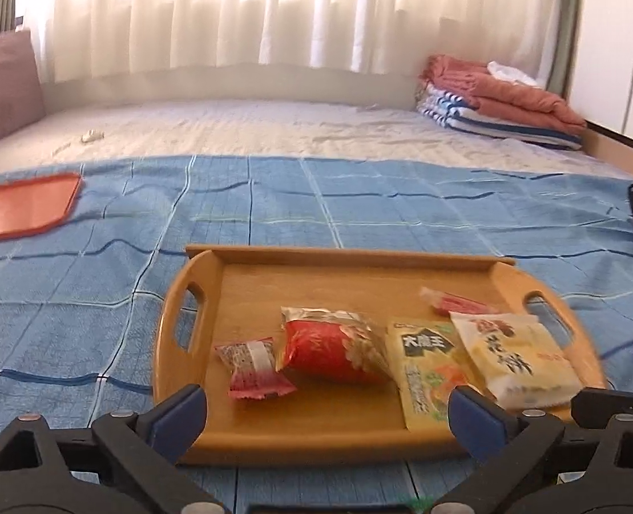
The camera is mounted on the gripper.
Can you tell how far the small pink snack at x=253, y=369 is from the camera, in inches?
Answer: About 10.7 in.
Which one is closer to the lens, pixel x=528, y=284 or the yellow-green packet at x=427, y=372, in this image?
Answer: The yellow-green packet at x=427, y=372.
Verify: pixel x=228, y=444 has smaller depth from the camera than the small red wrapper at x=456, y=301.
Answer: Yes.
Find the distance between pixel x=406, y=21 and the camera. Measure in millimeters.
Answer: About 1438 mm.
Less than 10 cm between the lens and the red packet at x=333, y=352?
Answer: No.
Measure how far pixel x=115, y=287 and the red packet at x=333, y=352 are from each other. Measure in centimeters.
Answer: About 23.4 cm.
